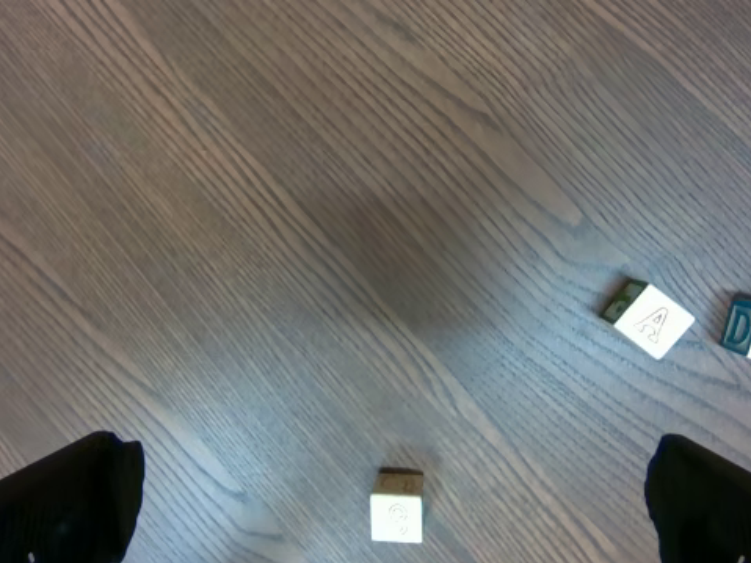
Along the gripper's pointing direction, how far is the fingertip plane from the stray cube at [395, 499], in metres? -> 0.143 metres
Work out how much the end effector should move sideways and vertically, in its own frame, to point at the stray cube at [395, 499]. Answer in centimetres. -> 1.3 centimetres right, 17.5 centimetres down
